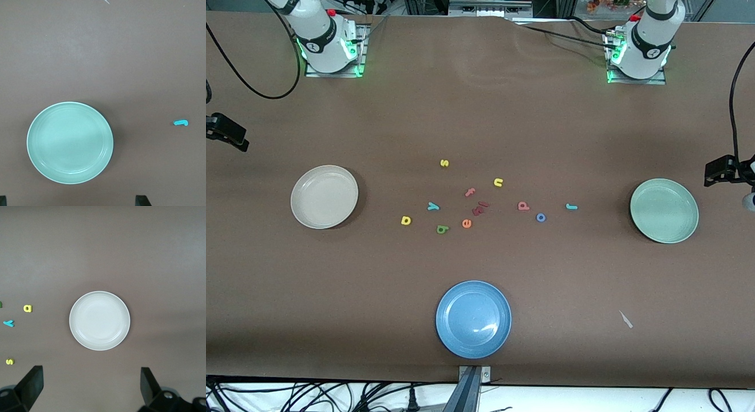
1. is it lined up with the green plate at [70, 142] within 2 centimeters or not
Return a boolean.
false
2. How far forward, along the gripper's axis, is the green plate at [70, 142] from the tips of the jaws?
approx. 35.4 centimeters
